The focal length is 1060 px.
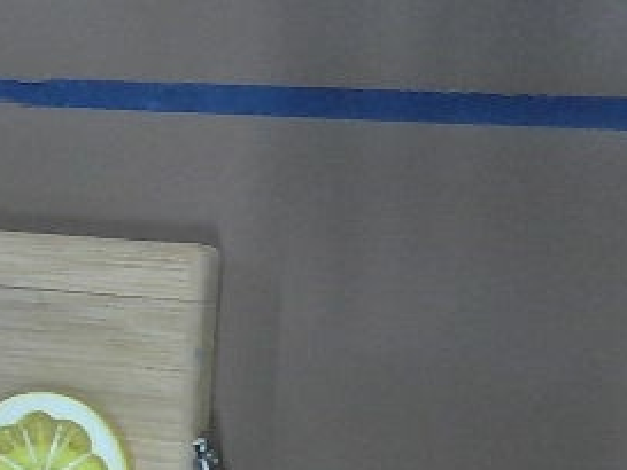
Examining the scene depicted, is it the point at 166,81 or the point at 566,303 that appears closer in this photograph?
the point at 566,303

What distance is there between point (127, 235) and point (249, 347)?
2.27 inches

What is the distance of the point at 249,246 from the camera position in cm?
35.4

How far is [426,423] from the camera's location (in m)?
0.336

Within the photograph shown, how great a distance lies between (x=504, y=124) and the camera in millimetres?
336

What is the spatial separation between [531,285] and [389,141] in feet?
0.214

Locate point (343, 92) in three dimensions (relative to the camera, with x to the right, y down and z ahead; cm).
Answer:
(1.0, -4.6, 34.9)

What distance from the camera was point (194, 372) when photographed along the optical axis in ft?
1.116

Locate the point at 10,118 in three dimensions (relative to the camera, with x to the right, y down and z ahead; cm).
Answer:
(-10.6, -4.1, 37.8)

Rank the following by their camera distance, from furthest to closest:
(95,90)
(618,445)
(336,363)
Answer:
1. (95,90)
2. (336,363)
3. (618,445)

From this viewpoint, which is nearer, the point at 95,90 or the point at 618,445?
the point at 618,445

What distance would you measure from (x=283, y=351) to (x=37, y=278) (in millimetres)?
85

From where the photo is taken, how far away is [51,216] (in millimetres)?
372

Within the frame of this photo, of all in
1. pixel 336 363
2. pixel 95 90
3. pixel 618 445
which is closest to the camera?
pixel 618 445

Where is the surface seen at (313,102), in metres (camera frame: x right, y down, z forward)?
(0.000, -0.043, 0.351)

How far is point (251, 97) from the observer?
0.357m

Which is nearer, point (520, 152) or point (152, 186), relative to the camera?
point (520, 152)

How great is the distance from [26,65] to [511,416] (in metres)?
0.205

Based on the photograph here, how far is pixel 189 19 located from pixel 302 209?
0.075 metres

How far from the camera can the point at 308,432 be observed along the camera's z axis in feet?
1.133

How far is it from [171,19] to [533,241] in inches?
5.62

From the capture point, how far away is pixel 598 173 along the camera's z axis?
1.075 ft

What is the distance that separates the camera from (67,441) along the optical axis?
34.1 cm
